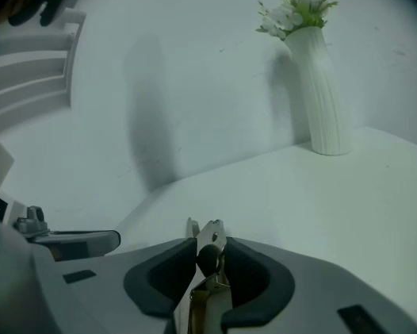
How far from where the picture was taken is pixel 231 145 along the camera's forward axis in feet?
1.167

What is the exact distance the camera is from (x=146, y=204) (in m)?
0.382

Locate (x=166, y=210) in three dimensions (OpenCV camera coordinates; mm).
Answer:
(-108, 109, 281)

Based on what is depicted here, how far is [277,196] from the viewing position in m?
0.164

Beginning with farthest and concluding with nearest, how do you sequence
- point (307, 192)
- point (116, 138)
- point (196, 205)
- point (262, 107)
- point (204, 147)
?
point (116, 138)
point (204, 147)
point (262, 107)
point (196, 205)
point (307, 192)

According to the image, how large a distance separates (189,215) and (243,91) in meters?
0.329

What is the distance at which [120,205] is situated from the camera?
0.748 meters

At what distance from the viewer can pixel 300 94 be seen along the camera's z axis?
238mm

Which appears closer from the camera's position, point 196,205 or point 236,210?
point 236,210

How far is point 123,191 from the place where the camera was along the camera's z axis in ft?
2.196

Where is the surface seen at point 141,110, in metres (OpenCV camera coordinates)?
(-0.248, -0.212, 0.399)

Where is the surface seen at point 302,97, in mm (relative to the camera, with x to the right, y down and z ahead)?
(237, -186, 239)

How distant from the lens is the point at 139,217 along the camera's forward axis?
1.029 feet

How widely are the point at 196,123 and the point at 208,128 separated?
41 millimetres

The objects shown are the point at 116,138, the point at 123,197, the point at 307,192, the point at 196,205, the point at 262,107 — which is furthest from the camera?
the point at 123,197

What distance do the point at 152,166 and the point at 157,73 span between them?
34.9 centimetres

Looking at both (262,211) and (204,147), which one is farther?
(204,147)

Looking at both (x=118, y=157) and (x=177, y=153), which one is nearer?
(x=177, y=153)

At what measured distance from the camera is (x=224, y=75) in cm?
28.4

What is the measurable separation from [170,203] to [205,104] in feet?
0.972

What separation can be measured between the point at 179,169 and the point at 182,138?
120mm

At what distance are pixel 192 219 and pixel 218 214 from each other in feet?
0.173

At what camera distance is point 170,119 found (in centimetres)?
38.2
